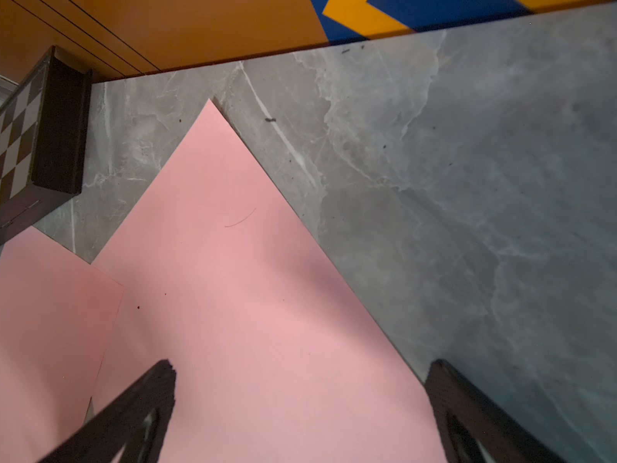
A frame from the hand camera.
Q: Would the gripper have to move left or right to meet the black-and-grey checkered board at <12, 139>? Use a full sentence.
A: The side of the gripper that the black-and-grey checkered board is on is the left.
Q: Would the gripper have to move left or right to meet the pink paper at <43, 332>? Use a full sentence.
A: The side of the gripper that the pink paper at <43, 332> is on is the left.
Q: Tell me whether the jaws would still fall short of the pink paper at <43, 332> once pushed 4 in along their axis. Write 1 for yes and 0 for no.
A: 1
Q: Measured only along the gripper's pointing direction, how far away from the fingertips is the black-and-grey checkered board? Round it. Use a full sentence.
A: Counting only the direction the gripper points, the black-and-grey checkered board is ahead of the jaw tips by 9 in.
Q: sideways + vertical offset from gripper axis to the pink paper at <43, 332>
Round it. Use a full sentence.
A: The sideways and vertical offset from the gripper's axis to the pink paper at <43, 332> is 10 in left and 5 in down.
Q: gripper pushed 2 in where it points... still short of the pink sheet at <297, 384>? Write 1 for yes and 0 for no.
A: 0
